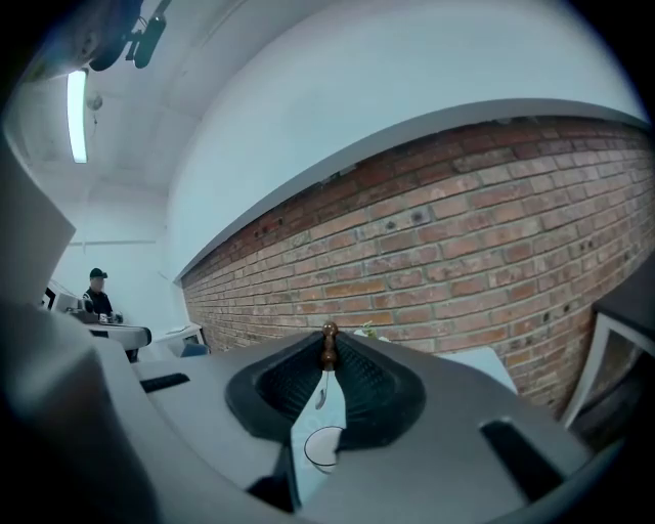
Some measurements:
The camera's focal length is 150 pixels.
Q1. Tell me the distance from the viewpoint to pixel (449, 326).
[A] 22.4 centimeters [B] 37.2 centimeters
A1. B

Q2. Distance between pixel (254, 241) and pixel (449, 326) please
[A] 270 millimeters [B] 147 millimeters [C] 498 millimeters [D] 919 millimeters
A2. D

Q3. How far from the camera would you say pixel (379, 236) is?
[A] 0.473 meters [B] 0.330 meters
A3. A

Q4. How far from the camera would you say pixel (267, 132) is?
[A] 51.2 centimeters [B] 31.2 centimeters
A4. A

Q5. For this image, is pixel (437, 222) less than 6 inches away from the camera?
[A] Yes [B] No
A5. B

